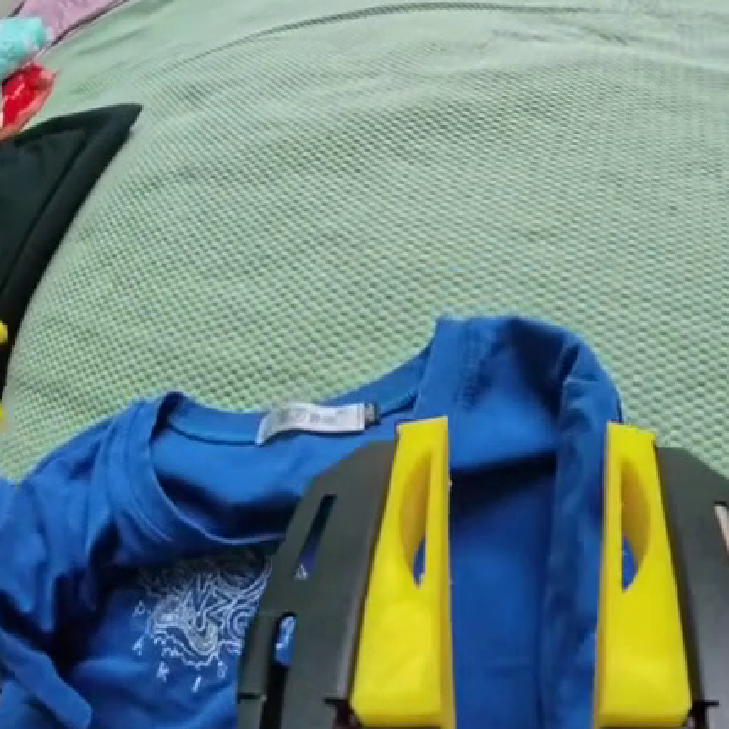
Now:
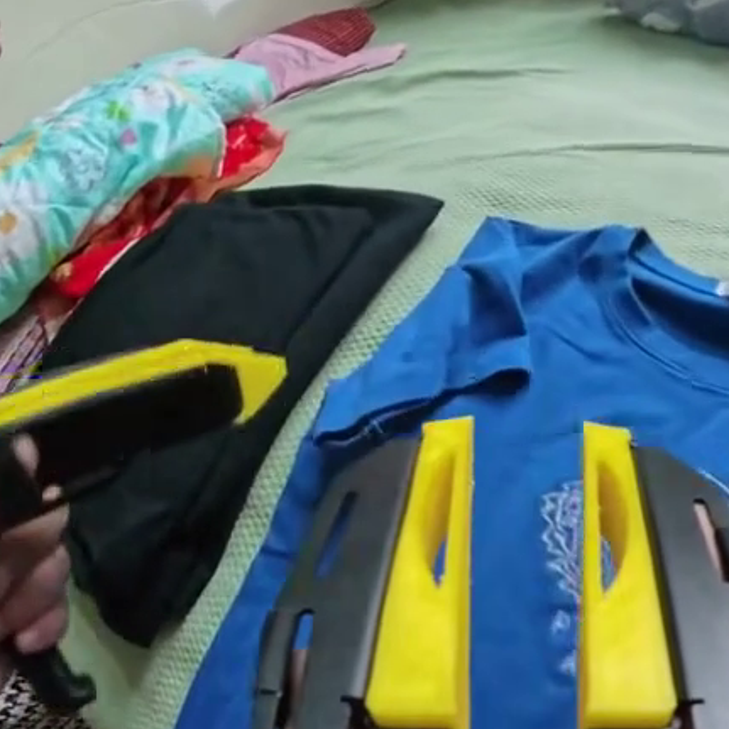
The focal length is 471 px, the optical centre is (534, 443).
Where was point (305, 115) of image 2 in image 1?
[74, 52]
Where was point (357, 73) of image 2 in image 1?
[125, 0]
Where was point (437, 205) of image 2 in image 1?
[137, 109]
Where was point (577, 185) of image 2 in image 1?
[257, 65]
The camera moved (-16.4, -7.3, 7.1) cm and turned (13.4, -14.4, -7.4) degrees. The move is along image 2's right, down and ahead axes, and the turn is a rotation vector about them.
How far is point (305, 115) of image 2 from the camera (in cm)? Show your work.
Same point in image 1: (74, 52)
Lens distortion: too large to triangulate
Depth ~ 57.5 cm
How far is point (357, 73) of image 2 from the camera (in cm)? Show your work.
Same point in image 1: (125, 0)
Lens distortion: too large to triangulate
Depth ~ 64.1 cm
